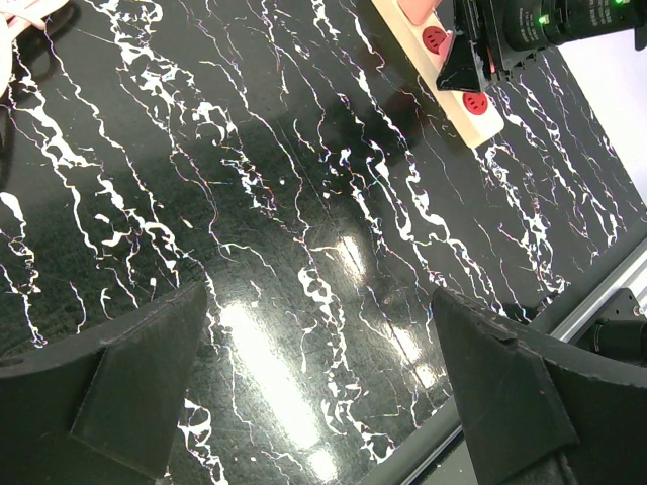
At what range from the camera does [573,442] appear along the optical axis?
68mm

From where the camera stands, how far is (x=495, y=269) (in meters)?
0.484

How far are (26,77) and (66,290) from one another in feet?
0.609

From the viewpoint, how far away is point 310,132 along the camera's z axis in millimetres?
423

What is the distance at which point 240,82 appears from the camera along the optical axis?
0.404 metres

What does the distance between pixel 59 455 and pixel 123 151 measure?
33.3cm

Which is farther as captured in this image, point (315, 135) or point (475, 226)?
point (475, 226)

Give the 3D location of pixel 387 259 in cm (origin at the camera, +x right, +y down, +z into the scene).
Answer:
(6.8, 1.4, 42.8)

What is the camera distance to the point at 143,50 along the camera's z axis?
1.224 ft

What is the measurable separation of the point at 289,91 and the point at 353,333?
0.265m

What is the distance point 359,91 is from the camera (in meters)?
0.460

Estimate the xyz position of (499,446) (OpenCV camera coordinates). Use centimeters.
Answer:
(4.3, 4.9, 9.6)

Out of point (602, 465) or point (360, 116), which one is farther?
point (360, 116)

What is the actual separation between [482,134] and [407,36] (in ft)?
0.501

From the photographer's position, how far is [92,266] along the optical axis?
1.054 ft

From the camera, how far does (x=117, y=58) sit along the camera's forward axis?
1.190 feet

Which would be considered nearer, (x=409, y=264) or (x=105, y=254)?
(x=105, y=254)
